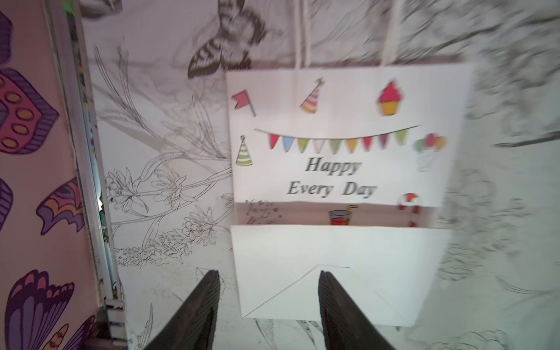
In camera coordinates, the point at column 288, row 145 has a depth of 19.5cm.
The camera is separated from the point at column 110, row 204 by 22.9cm.
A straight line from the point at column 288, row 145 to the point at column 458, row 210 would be 18.5cm long.
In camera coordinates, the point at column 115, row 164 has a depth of 21.6cm.
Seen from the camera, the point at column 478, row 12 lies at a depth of 15.9cm.
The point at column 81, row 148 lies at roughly 24.2cm from the camera.
